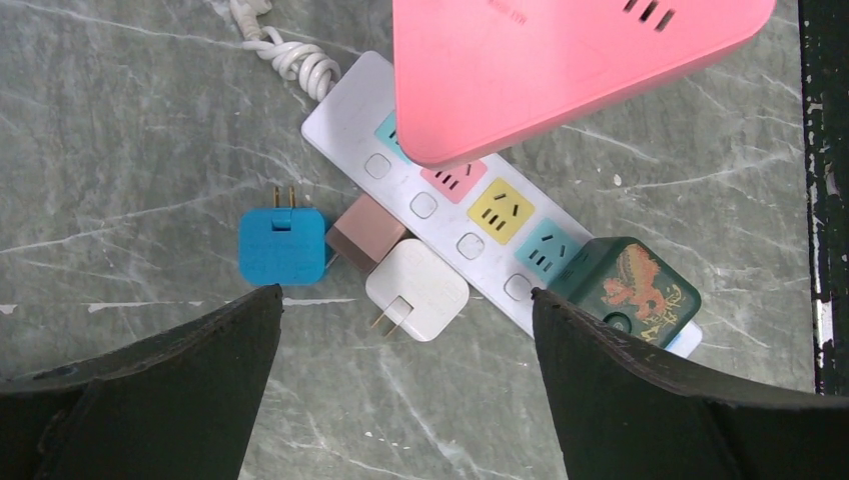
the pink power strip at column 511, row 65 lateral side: Right
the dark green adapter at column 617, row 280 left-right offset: Right by 11 centimetres
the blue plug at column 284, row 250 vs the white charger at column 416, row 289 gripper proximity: The white charger
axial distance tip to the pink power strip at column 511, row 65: 7 centimetres
